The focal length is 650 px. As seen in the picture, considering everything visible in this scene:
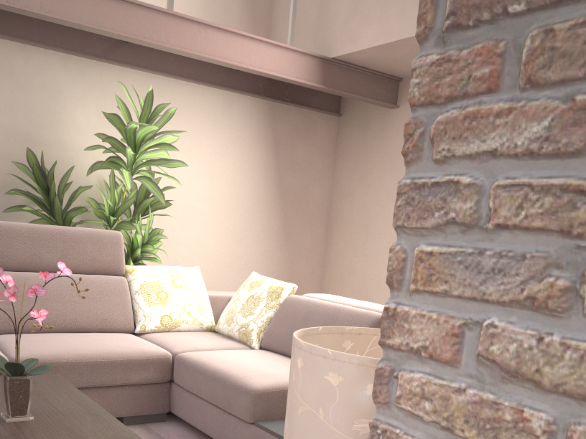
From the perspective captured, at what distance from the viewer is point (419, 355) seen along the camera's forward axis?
804 mm

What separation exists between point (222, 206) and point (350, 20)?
1.59m

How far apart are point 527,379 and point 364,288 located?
4748mm

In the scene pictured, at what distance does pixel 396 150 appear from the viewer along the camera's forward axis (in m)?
5.27

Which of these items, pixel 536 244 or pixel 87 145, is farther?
pixel 87 145

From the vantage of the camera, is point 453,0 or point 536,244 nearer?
point 536,244

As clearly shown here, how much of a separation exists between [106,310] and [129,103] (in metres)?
1.77

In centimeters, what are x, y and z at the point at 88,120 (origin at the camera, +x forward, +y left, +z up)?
(468, 138, 64)

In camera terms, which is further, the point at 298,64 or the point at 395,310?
the point at 298,64

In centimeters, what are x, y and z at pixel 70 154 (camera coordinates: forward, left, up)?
(460, 149, 42)

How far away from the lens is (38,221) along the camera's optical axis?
4.27m

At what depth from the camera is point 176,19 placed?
4273mm

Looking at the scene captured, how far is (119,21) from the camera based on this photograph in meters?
4.07

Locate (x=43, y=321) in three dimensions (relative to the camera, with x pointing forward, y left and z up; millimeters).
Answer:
(3400, 1315, -528)

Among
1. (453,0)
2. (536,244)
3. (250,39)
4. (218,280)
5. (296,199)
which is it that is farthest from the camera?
(296,199)

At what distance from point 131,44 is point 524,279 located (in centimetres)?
452

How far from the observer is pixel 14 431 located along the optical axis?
190 centimetres

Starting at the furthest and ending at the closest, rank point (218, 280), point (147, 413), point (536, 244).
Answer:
point (218, 280) > point (147, 413) > point (536, 244)

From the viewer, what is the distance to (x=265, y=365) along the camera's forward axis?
3.03 m

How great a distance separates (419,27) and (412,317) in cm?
35

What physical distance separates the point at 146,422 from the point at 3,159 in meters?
2.11

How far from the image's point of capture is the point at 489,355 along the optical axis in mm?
712

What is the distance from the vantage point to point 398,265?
2.78ft
